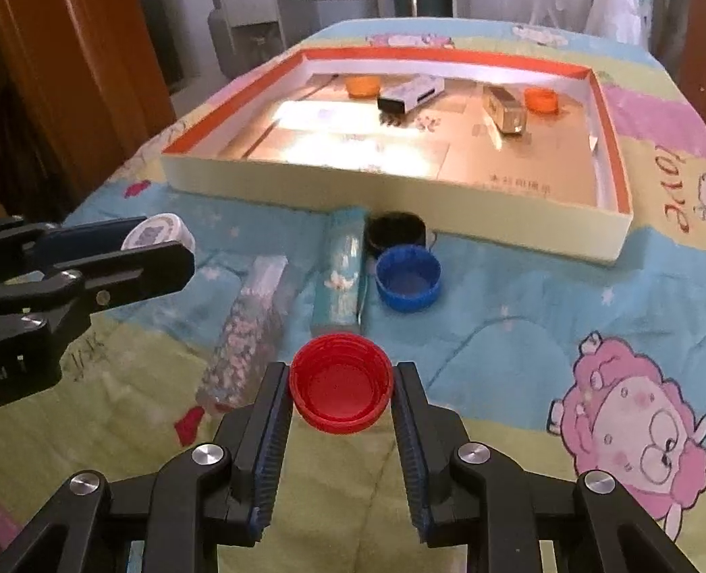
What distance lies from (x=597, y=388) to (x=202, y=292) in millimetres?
197

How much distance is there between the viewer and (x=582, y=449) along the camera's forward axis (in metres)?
0.132

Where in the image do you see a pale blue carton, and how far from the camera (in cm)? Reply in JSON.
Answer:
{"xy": [343, 269], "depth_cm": 19.7}

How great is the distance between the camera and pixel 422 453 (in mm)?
80

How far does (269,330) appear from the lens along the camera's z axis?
18.2 cm

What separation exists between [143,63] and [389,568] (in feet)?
1.439

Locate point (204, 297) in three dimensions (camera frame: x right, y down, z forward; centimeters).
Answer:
(-7.9, 0.6, 21.2)

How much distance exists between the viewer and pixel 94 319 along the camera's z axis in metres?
0.208

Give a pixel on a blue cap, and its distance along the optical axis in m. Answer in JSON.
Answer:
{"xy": [408, 278], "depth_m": 0.195}

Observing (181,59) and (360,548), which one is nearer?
(360,548)

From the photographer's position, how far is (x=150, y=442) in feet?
0.513

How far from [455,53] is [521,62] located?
2.48 inches

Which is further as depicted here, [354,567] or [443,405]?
[443,405]

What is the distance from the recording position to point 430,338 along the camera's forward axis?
176mm

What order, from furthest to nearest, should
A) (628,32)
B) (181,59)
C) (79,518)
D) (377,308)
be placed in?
(181,59), (628,32), (377,308), (79,518)

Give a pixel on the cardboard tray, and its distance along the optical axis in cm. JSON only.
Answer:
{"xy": [407, 203], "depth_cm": 21.4}

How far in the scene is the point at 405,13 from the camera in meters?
1.525

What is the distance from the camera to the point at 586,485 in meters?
0.064

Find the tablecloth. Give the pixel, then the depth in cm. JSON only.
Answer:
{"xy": [522, 344], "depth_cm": 16.7}

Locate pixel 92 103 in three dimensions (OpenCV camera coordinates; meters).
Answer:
(-0.236, -0.164, 0.298)

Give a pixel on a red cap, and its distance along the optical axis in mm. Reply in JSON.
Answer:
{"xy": [341, 390], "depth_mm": 118}

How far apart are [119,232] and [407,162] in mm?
184
